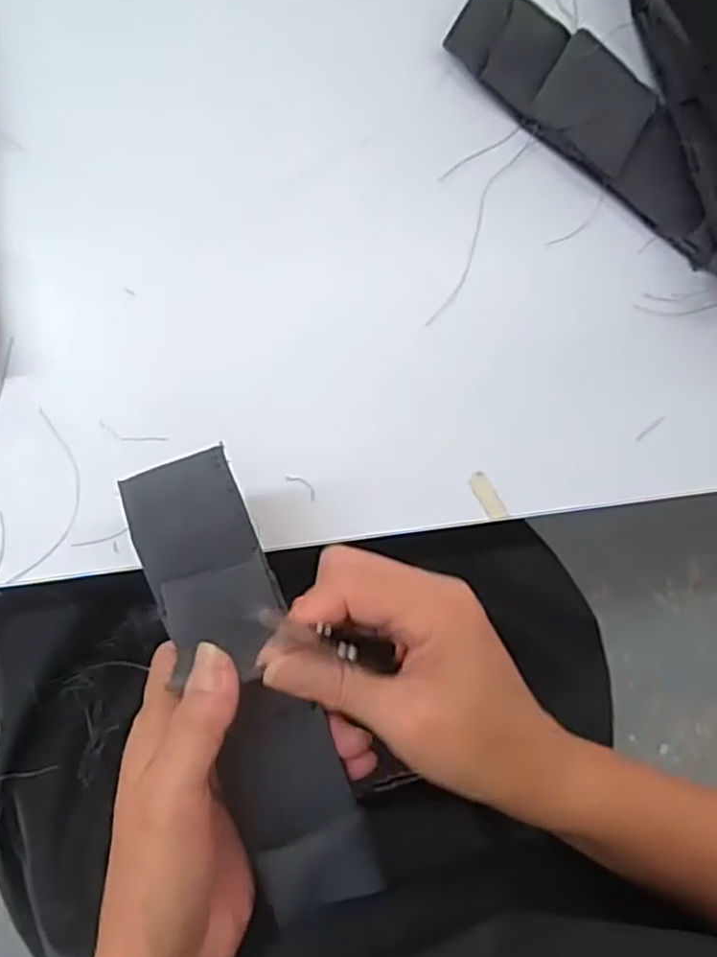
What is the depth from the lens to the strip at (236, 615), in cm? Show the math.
Edge pixels: (162, 464), (325, 906)
Physical size across the line of sight ≈ 17.8 cm
Size in the image = √((325 − 162)² + (906 − 464)²) = 471 px
Focal length ≈ 740 px
Depth = focal length × physical size / size in the image = 740 × 17.8 / 471 = 28.0 cm
